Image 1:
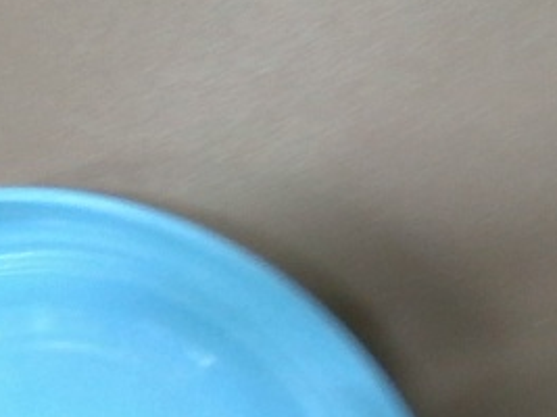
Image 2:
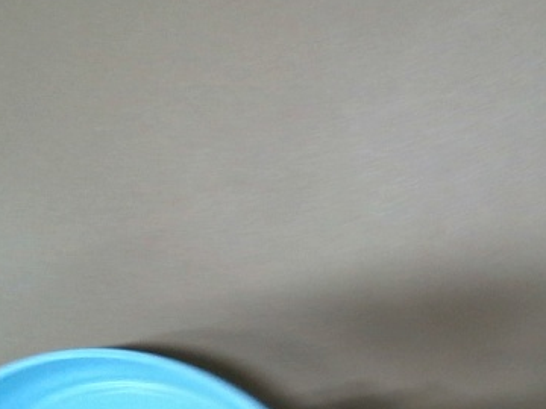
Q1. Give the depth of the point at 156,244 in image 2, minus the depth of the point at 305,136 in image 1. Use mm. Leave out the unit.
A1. 37

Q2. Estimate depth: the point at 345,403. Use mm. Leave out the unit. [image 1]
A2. 181

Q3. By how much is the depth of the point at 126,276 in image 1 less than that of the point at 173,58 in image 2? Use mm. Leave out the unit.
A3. 46

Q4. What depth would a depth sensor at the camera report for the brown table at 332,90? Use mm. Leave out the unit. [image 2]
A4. 218

